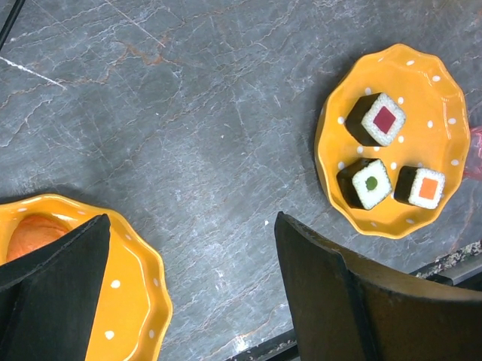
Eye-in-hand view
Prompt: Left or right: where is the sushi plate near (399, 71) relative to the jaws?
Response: Right.

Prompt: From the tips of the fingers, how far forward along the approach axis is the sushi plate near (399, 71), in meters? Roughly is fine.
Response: ~0.22 meters.

